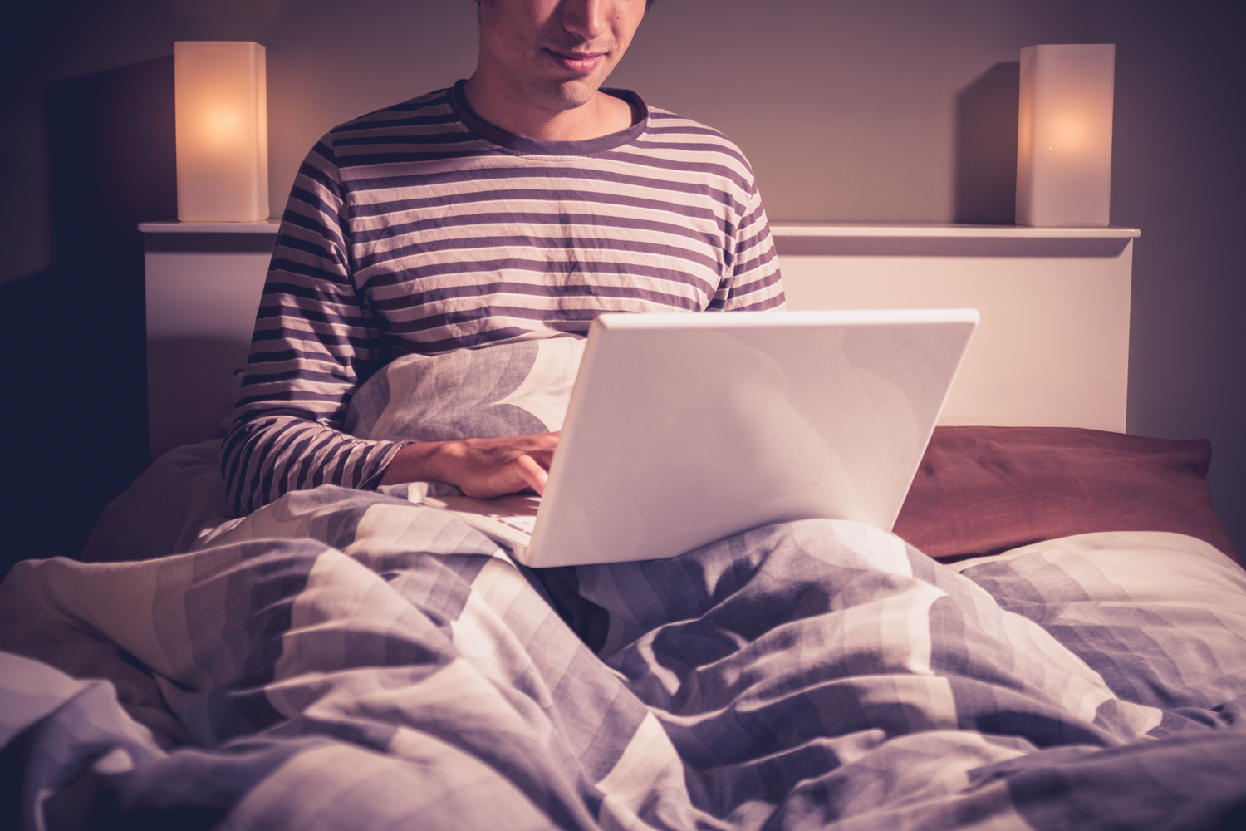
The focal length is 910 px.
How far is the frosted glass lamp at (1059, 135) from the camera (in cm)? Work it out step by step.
Endpoints: (1068, 44), (1062, 227)
Real span ≈ 36.3 cm
Apparent span = sqrt((1068 - 1062)^2 + (227 - 44)^2) = 183 px
Depth = focal length * real span / apparent span = 910 * 36.3 / 183 = 180.5 cm
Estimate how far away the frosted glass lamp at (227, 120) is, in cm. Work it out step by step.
Endpoints: (219, 41), (222, 221)
Real span ≈ 33.1 cm
Apparent span = sqrt((222 - 219)^2 + (221 - 41)^2) = 180 px
Depth = focal length * real span / apparent span = 910 * 33.1 / 180 = 167.3 cm
